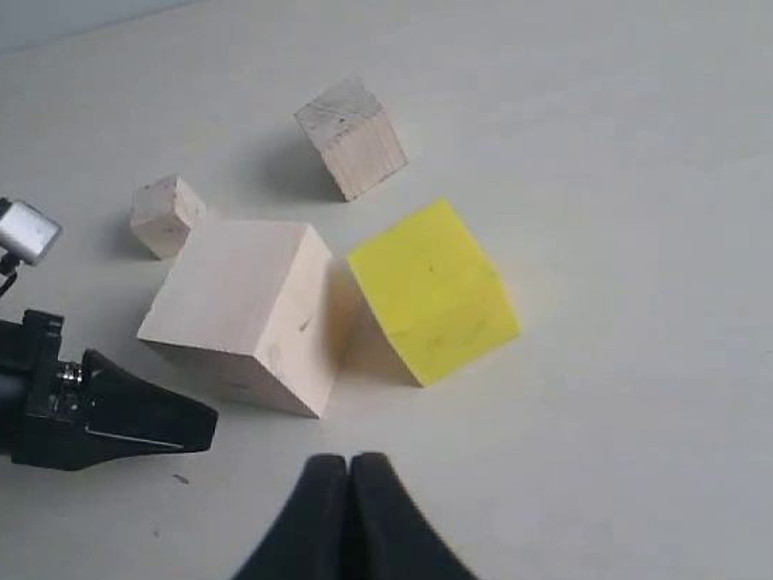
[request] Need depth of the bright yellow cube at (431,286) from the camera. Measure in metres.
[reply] 0.339
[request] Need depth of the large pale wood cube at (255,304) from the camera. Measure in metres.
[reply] 0.352
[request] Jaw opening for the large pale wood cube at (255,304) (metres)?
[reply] 0.108
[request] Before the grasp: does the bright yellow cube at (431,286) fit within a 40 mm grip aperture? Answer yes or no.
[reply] no
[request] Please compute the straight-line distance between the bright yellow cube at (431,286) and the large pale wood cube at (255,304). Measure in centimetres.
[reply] 8.9
